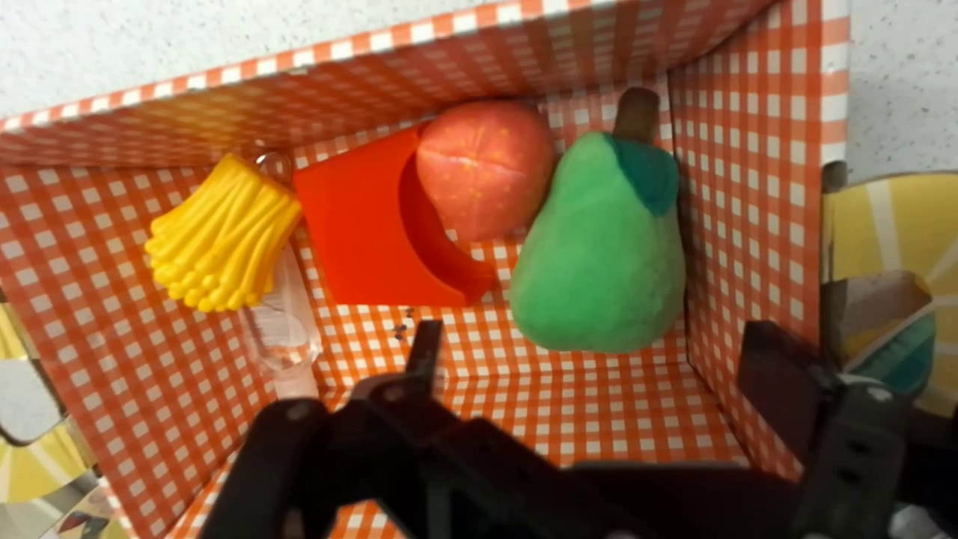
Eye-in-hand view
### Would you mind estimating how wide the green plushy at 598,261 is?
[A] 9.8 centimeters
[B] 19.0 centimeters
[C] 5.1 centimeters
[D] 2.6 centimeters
[C]

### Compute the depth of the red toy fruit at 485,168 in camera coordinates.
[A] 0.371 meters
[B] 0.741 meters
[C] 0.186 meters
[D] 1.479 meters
[C]

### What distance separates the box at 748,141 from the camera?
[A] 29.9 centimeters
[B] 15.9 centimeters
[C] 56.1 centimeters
[B]

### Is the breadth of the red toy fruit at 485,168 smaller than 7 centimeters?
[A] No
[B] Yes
[B]

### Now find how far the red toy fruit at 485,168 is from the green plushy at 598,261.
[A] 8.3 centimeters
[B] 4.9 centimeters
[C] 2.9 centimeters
[B]

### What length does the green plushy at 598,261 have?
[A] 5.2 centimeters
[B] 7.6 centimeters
[B]

